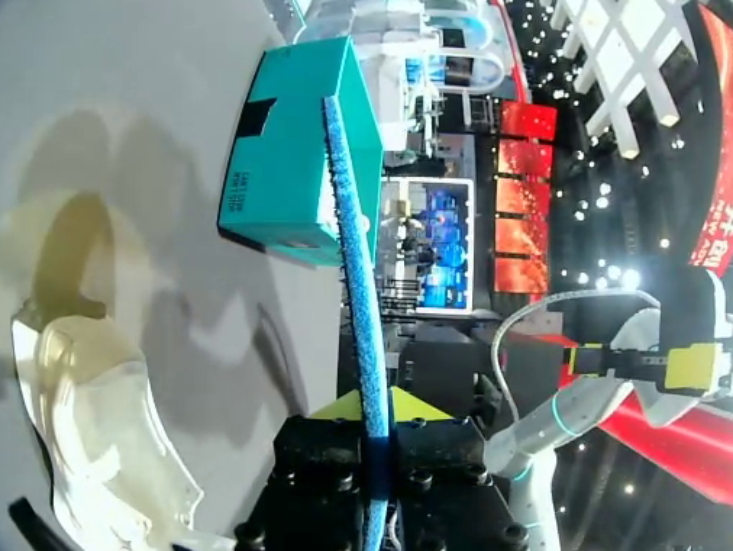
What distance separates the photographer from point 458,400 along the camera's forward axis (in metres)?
2.39

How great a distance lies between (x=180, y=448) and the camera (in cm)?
26.4

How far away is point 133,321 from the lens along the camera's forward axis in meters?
0.23

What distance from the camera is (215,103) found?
0.988 feet

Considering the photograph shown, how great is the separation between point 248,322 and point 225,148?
0.822ft

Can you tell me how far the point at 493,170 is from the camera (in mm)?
5511

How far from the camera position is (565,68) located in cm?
431.7

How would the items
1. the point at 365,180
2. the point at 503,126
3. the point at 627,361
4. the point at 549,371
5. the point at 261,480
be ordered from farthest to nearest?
the point at 503,126, the point at 549,371, the point at 365,180, the point at 261,480, the point at 627,361

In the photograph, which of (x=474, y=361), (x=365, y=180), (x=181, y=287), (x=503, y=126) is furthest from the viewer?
(x=503, y=126)

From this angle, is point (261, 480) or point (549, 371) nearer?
point (261, 480)

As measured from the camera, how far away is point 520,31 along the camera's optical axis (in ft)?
14.59

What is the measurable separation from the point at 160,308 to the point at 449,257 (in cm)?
575.3

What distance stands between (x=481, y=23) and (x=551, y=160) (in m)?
3.12

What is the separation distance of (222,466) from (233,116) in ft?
1.56

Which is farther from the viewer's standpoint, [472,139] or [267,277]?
[472,139]

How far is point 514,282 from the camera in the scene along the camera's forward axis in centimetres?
547.5

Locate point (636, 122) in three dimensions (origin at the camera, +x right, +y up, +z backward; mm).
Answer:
(4238, 2508, -2980)

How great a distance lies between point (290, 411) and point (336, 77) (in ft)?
1.95

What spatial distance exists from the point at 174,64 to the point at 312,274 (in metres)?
0.53

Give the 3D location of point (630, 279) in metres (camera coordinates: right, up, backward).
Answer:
(4.146, -0.049, -3.509)

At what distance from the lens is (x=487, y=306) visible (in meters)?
5.61

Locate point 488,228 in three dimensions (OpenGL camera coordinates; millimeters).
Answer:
(2359, 923, -5571)

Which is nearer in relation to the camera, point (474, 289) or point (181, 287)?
point (181, 287)
